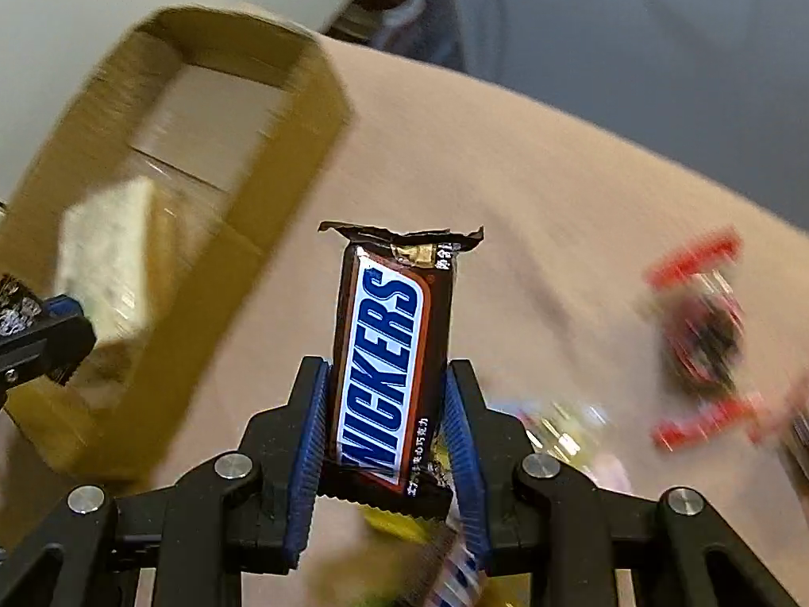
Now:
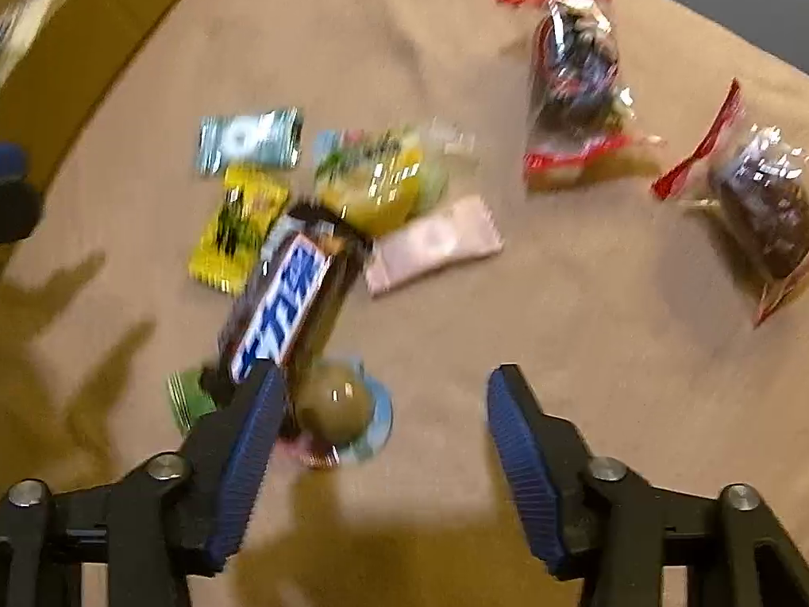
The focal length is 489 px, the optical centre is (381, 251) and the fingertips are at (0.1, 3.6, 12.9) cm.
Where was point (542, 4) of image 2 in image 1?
[685, 281]
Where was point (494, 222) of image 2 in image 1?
[629, 480]
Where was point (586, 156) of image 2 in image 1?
[707, 425]
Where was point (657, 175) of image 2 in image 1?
[755, 426]
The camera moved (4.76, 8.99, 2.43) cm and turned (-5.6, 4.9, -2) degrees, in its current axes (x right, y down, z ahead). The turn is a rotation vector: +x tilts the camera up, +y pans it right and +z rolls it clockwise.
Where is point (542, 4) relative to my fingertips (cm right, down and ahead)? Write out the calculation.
Match in image 1: (685, 281)
Lens distortion: too large to triangulate
Estimated depth ≈ 15.7 cm
Right of the camera ≈ 6.0 cm
Down from the camera ≈ -9.1 cm
From the fingertips = (right, down, depth) − fingertips = (6.0, -9.1, 15.7) − (0.1, 3.6, 12.9) = (5.9, -12.7, 2.8) cm
Would the fingertips close on that exact spot? no
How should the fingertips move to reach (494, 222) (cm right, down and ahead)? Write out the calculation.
Match in image 1: (629, 480)
Lens distortion: too large to triangulate
Estimated depth ≈ 16.2 cm
Right of the camera = (x − centre x) × depth ÷ focal length = (494 − 381) × 16.2 ÷ 489 = 3.7 cm
Down from the camera = (y − centre y) × depth ÷ focal length = (222 − 251) × 16.2 ÷ 489 = -1.0 cm
From the fingertips = (right, down, depth) − fingertips = (3.7, -1.0, 16.2) − (0.1, 3.6, 12.9) = (3.6, -4.6, 3.3) cm
Would the fingertips close on that exact spot? no
